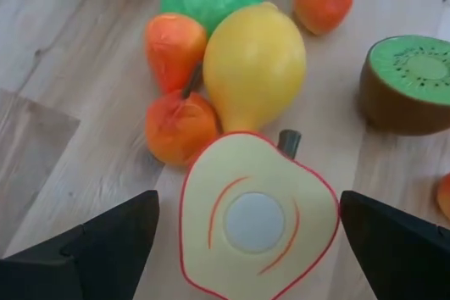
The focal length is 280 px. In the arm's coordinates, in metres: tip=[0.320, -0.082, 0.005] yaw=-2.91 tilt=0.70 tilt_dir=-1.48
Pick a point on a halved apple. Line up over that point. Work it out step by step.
Halved apple: pixel (258, 215)
Spot straight below the gripper: (255, 203)
Offset right in the picture: about -0.003 m
Offset up in the picture: about -0.008 m
Picture right, in the arm's axes = (cos(yaw), sin(yaw)) = (cos(-2.91), sin(-2.91)) = (-0.973, -0.230)
Picture up, in the arm's axes = (-sin(yaw), cos(yaw)) = (0.230, -0.973)
Move = offset right * picture right + offset up * picture up = -0.003 * (-0.973, -0.230) + (-0.008) * (0.230, -0.973) = (0.001, 0.008) m
Goal = tip + move = (0.320, -0.082) + (0.001, 0.008) = (0.321, -0.074) m
Distance to move = sqrt(0.001^2 + 0.008^2) = 0.008 m
Lined up before moving (within 0.02 m)? 0.008 < 0.02, so yes
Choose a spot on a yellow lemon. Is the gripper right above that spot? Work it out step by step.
Yellow lemon: pixel (253, 63)
Spot straight below the gripper: (255, 203)
Offset right in the picture: about -0.005 m
Offset up in the picture: about 0.045 m
Picture right, in the arm's axes = (cos(yaw), sin(yaw)) = (cos(-2.91), sin(-2.91)) = (-0.973, -0.230)
Picture up, in the arm's axes = (-sin(yaw), cos(yaw)) = (0.230, -0.973)
Move = offset right * picture right + offset up * picture up = -0.005 * (-0.973, -0.230) + 0.045 * (0.230, -0.973) = (0.015, -0.043) m
Goal = tip + move = (0.320, -0.082) + (0.015, -0.043) = (0.335, -0.125) m
Distance to move = sqrt(0.015^2 + (-0.043)^2) = 0.046 m
Lined up (within 0.02 m)? 0.046 >= 0.02, so no
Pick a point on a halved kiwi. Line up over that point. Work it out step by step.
Halved kiwi: pixel (427, 80)
Spot straight below the gripper: (255, 203)
Offset right in the picture: about 0.070 m
Offset up in the picture: about 0.047 m
Picture right, in the arm's axes = (cos(yaw), sin(yaw)) = (cos(-2.91), sin(-2.91)) = (-0.973, -0.230)
Picture up, in the arm's axes = (-sin(yaw), cos(yaw)) = (0.230, -0.973)
Move = offset right * picture right + offset up * picture up = 0.070 * (-0.973, -0.230) + 0.047 * (0.230, -0.973) = (-0.057, -0.062) m
Goal = tip + move = (0.320, -0.082) + (-0.057, -0.062) = (0.263, -0.144) m
Distance to move = sqrt((-0.057)^2 + (-0.062)^2) = 0.084 m
Lined up before moving (within 0.02 m)? 0.084 >= 0.02, so no
